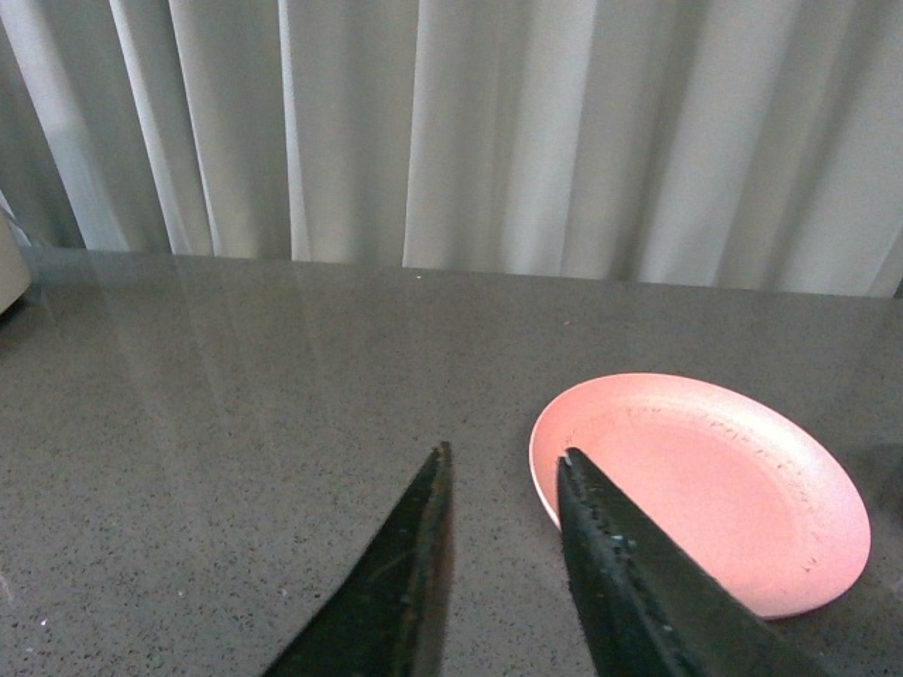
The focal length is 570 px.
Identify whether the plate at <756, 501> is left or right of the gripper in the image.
Right.
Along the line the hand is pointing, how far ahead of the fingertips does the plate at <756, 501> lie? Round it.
8 inches.
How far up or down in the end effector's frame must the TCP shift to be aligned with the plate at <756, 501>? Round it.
9 inches down.
